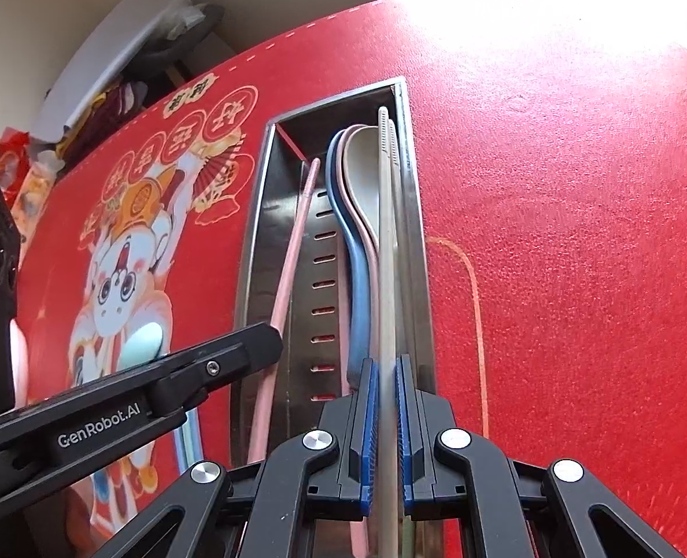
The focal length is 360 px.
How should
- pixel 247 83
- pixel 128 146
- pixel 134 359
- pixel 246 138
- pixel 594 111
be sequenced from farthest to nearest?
pixel 128 146 > pixel 247 83 > pixel 246 138 > pixel 134 359 > pixel 594 111

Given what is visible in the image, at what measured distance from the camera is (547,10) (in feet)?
0.728

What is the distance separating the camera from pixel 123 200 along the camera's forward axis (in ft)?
1.233

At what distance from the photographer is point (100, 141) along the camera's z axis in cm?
67.5

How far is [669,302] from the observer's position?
120mm

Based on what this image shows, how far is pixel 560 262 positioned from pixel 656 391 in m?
0.082

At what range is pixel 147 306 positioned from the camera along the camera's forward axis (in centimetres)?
27.5

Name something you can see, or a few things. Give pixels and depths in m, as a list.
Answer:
- beige chopstick [386, 248]: 0.148 m
- tray [324, 257]: 0.212 m
- pink chopstick [290, 261]: 0.198 m

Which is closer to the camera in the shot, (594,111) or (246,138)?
(594,111)

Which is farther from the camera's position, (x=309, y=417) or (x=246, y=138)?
(x=246, y=138)

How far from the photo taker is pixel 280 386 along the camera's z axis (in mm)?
186

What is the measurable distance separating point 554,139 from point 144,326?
0.322 m

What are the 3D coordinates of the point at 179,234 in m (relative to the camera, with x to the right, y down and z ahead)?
(-0.144, -0.039, 0.288)

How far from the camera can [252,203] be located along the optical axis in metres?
0.197

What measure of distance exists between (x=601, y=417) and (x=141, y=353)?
0.295 meters

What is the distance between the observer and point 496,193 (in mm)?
181

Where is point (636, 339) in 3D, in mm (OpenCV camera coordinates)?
(136, 28, 124)

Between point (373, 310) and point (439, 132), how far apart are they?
13.1cm
